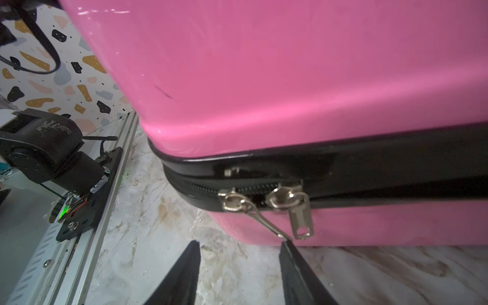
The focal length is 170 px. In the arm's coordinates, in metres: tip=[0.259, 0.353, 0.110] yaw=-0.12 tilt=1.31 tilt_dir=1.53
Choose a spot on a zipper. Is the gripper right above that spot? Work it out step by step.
Zipper: at (369, 172)
Where the gripper would land: (272, 289)
Offset right in the picture ≈ 0.062 m
Offset up in the picture ≈ 0.005 m
Picture right, in the arm's axes = (cos(yaw), sin(yaw)) = (cos(-0.12), sin(-0.12)) = (0.993, -0.120)
Picture up, in the arm's axes = (-sin(yaw), cos(yaw)) = (0.120, 0.993)
Move = offset right × picture right + offset up × picture up = 0.062 × (0.993, -0.120) + 0.005 × (0.120, 0.993) = (0.062, -0.002) m
Goal = tip + move = (0.259, 0.353) + (0.062, -0.002) = (0.321, 0.351) m
Distance to move = √(0.062² + (-0.002)²) = 0.062 m
Lined up (within 0.02 m)? 0.062 ≥ 0.02, so no
